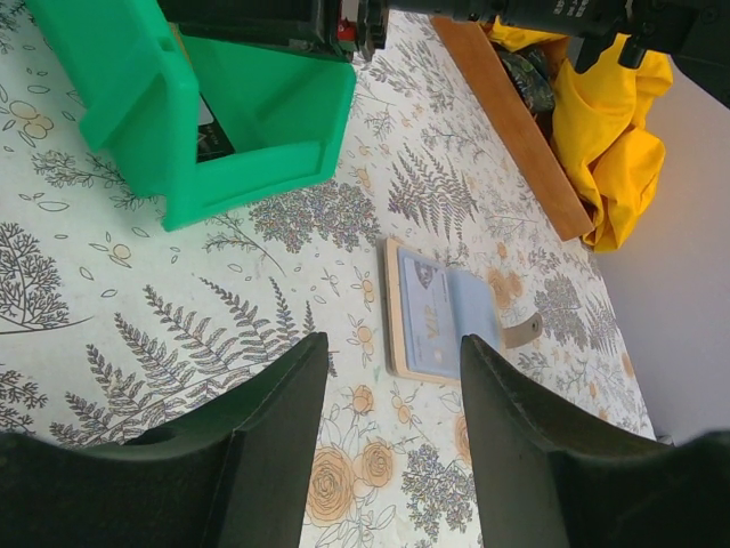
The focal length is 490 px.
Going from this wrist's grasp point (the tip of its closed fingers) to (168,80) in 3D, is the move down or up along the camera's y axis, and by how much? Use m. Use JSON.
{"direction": "up", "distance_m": 0.093}

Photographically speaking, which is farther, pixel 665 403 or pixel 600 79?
pixel 665 403

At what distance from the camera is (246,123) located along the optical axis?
1.021 feet

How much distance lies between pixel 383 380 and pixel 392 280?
7.5cm

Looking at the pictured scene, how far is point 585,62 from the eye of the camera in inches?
9.32

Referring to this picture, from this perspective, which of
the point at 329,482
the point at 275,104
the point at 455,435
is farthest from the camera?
the point at 455,435

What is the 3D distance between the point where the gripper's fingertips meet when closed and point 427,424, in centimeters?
21.7

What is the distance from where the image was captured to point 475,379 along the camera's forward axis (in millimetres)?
119

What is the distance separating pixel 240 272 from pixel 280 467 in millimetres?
195

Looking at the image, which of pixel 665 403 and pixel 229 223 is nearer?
pixel 229 223

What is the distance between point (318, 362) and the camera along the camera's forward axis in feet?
0.438

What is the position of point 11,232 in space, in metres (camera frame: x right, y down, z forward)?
(-0.141, -0.017, 0.206)

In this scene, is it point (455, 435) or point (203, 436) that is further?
point (455, 435)

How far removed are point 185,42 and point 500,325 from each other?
0.341 meters

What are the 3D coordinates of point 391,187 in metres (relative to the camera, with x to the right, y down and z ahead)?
(0.023, -0.072, 0.414)

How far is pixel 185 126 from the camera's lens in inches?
7.87

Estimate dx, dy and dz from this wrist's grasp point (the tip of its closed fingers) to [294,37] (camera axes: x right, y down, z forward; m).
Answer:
(-0.039, -0.121, 0.064)

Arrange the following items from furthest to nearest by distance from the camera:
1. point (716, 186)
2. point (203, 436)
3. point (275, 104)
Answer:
point (716, 186) → point (275, 104) → point (203, 436)

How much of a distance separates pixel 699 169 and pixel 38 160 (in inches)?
33.09

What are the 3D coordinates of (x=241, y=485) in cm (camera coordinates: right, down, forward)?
(-1.7, 3.0, 7.0)

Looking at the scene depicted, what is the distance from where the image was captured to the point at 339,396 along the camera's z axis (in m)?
0.297

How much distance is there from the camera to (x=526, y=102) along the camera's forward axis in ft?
1.975

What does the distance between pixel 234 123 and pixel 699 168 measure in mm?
737

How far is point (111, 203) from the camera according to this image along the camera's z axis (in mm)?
238

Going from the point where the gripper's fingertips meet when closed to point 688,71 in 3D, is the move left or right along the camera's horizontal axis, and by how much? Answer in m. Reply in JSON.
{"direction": "right", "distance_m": 0.129}

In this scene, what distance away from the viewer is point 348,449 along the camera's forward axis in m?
0.288

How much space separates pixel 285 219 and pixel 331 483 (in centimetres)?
15.9
